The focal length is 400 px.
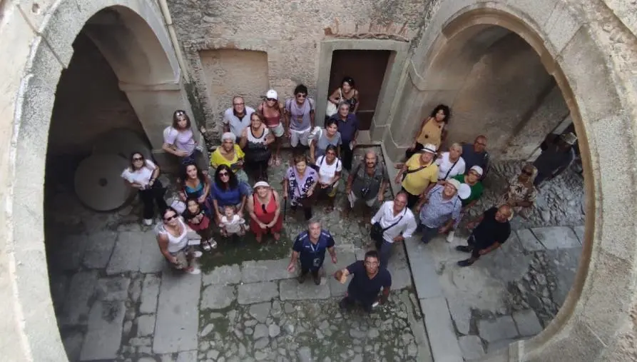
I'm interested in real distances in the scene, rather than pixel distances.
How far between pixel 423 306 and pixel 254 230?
107 inches

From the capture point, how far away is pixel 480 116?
22.9ft

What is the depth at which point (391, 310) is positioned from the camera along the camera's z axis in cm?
580

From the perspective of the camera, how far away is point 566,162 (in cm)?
675

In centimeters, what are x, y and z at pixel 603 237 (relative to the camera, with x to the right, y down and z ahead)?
(218, 43, 306)

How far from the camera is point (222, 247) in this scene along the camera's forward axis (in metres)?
6.14

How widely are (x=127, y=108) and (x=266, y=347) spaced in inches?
166

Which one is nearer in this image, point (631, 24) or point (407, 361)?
point (631, 24)

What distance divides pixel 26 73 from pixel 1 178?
0.81 m

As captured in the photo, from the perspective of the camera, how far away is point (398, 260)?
6.31 m

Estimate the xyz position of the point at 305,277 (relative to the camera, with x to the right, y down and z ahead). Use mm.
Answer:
(-191, 1434, 5941)

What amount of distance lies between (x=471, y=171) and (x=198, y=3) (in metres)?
4.35

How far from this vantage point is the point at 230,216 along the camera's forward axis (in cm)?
537

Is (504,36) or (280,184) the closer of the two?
(504,36)

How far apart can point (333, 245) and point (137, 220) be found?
3.32 meters

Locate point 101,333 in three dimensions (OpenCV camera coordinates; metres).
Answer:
(-2.89, 2.03, 5.32)

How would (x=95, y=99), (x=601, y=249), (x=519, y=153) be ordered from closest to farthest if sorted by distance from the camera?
(x=601, y=249), (x=95, y=99), (x=519, y=153)

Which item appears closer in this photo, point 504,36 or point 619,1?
point 619,1

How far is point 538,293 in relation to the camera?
6.19 m

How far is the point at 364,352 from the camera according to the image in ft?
17.8

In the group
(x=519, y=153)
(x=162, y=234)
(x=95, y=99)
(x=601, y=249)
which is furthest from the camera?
(x=519, y=153)

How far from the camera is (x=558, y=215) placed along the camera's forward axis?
282 inches

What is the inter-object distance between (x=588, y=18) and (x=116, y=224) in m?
6.58
